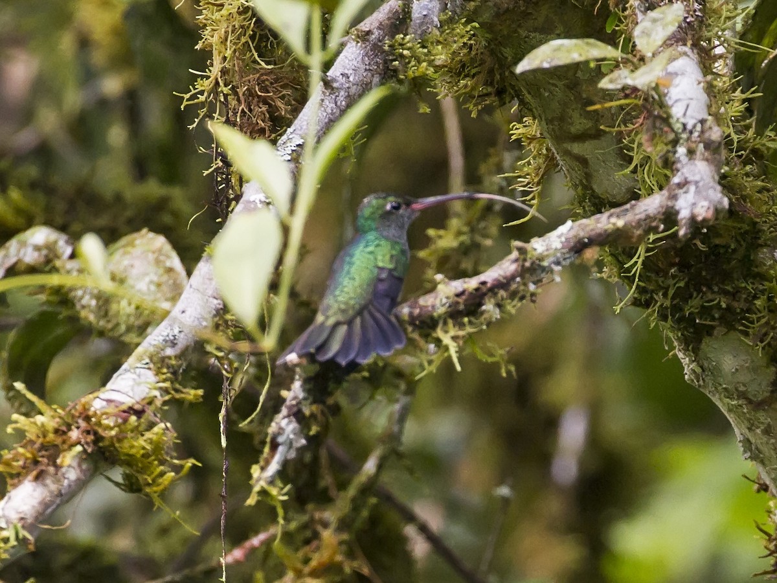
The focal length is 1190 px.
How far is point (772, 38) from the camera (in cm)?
36.6
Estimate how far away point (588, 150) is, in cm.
33.5
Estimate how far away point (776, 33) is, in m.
0.366
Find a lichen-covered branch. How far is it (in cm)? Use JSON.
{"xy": [562, 252], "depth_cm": 29.8}
